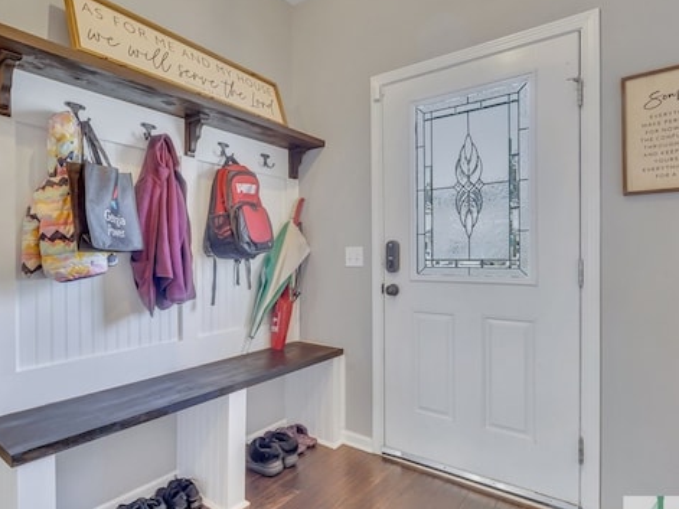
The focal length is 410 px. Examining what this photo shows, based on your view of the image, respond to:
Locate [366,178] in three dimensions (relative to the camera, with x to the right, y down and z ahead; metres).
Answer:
(0.15, -0.44, 2.36)

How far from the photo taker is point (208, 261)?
205cm

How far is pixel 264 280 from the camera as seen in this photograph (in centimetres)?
236

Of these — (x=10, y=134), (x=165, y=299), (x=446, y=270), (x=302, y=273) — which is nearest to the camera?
(x=10, y=134)

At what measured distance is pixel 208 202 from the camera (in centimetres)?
205

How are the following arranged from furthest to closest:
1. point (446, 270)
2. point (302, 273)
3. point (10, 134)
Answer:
point (302, 273), point (446, 270), point (10, 134)

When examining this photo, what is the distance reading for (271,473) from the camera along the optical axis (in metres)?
2.06

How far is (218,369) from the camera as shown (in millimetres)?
1944

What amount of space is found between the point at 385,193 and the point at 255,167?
0.75 meters

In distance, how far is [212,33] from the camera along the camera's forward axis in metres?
2.15

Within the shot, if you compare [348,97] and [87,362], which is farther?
[348,97]

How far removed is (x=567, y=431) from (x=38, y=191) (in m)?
2.28

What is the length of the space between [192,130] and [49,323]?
1038 mm

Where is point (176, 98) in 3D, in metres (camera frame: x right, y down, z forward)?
(-0.70, -0.67, 1.70)

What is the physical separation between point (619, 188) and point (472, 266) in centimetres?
66

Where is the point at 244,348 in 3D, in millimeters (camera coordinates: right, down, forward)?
(-537, 521, 2250)

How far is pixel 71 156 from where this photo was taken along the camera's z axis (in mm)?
1387

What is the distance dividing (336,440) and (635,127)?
210cm

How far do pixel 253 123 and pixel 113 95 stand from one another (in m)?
0.65

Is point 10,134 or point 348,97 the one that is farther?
point 348,97

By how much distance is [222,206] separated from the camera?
199cm

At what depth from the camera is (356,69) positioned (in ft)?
7.88

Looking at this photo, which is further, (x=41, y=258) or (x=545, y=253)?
(x=545, y=253)
